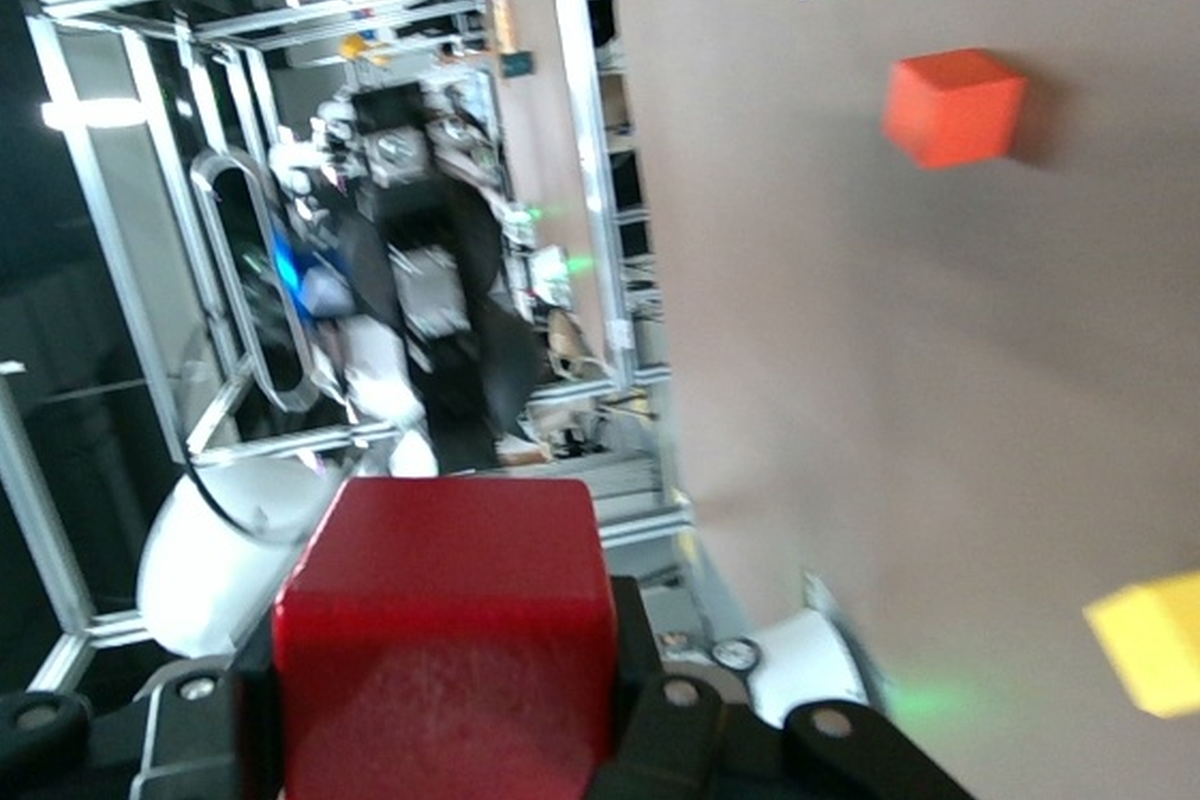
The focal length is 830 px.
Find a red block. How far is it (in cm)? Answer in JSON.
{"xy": [445, 612], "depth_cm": 12.6}
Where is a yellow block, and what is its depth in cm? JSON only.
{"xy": [1145, 623], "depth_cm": 38.3}
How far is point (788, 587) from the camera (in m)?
1.067
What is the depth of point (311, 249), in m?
0.325
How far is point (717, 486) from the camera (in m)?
1.330
